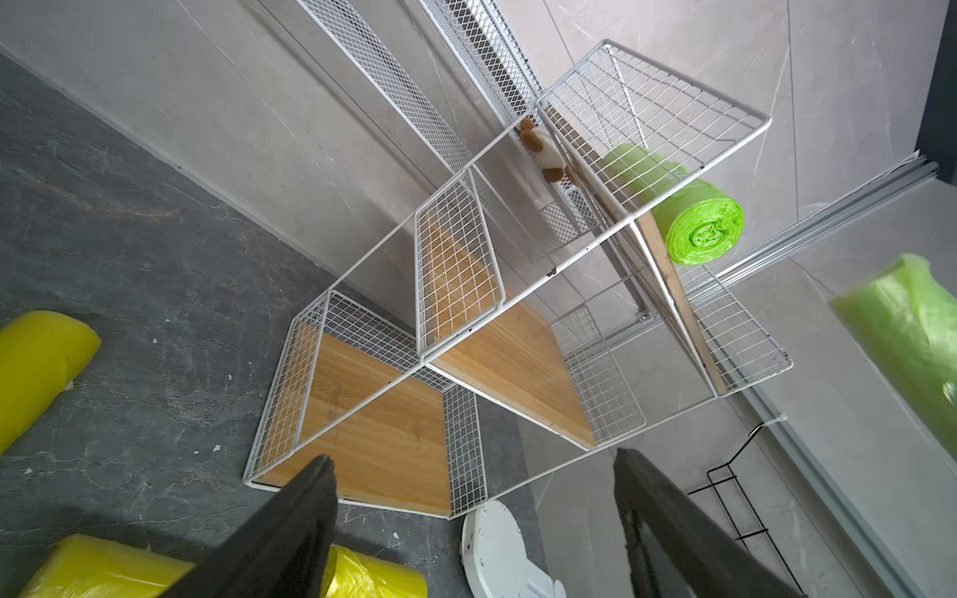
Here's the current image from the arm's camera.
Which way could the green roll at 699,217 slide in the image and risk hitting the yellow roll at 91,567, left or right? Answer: Left.
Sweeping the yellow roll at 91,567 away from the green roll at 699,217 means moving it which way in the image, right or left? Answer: Left.
